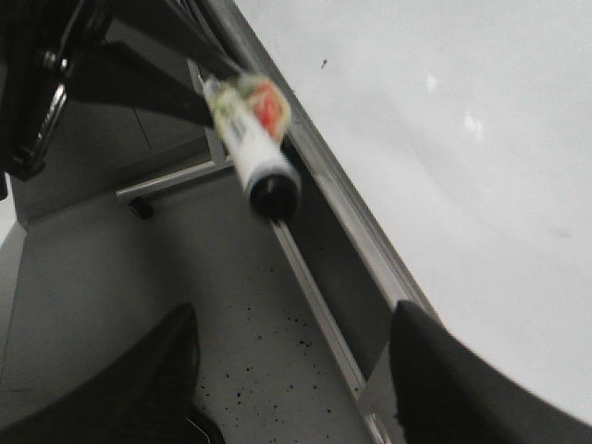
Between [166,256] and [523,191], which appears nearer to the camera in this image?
[523,191]

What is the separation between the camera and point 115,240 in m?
1.257

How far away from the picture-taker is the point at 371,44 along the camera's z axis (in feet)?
0.896

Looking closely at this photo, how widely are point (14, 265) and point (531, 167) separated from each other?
1.375ft

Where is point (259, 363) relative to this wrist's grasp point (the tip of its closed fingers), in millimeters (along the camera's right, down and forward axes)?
(-93, 317, 933)

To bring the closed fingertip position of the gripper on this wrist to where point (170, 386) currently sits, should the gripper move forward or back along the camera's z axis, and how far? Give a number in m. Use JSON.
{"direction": "back", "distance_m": 0.024}

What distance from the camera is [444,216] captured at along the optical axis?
22.8cm

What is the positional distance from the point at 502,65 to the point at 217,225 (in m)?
1.114

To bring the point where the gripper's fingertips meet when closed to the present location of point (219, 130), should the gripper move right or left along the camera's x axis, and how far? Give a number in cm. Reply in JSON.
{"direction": "left", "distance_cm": 3.1}

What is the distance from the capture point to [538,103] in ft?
0.668

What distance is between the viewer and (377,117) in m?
0.264

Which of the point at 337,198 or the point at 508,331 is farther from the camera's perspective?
the point at 337,198

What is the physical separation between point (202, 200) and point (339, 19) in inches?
42.50

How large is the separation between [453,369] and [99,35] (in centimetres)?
18.4

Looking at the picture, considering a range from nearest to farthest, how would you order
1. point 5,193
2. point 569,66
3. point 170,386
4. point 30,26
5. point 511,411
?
point 511,411
point 170,386
point 30,26
point 569,66
point 5,193

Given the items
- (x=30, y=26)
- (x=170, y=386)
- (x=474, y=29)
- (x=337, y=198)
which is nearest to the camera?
(x=170, y=386)

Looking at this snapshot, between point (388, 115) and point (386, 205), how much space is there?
52mm

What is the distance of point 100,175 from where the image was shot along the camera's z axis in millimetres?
1244

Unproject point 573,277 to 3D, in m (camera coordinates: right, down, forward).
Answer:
(0.111, 0.027, 0.186)

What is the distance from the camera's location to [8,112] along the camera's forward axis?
7.63 inches

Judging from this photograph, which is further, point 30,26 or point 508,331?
point 508,331

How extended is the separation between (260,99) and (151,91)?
2.30 inches

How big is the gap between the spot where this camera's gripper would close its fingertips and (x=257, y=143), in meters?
0.062

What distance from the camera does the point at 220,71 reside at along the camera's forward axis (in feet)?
0.629

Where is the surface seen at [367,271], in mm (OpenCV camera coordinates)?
(38, 33, 252)

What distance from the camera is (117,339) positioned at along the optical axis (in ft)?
3.635

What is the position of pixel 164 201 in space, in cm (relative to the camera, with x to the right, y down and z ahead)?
(-39.5, -3.2, 132.3)
